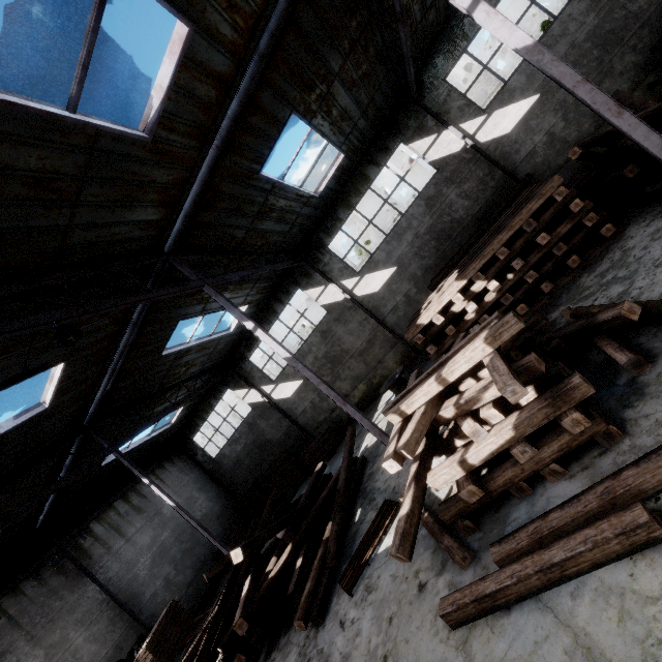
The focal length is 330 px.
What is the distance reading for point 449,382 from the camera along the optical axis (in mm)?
5141

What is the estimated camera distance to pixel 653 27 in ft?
35.6

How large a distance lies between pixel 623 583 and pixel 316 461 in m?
15.8

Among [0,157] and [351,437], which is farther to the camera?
[351,437]

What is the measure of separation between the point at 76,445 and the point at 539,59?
1788cm

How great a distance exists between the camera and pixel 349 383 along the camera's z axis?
58.2 feet

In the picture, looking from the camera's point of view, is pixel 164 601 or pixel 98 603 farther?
pixel 164 601

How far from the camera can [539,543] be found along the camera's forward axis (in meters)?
3.77

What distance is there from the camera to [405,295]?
51.1 feet

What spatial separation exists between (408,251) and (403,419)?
10.8 m

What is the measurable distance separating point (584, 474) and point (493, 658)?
228 centimetres

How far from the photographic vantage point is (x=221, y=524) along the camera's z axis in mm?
20766

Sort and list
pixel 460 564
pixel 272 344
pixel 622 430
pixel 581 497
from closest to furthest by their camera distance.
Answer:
pixel 581 497
pixel 622 430
pixel 460 564
pixel 272 344

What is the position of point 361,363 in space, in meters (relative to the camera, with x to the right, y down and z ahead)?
(1.59, 1.69, 17.20)

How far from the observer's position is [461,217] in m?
14.0

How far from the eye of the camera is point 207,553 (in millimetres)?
19109

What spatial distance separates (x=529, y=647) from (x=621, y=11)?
1747 centimetres

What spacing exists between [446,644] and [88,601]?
1843 cm

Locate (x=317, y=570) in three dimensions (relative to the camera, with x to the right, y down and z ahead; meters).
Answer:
(-0.32, 5.51, 7.62)

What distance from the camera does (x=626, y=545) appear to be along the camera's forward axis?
307cm

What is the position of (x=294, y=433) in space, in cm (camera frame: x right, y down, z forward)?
(-219, 614, 1973)

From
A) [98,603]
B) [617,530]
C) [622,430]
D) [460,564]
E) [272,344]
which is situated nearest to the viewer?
[617,530]

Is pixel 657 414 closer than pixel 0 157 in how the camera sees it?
Yes
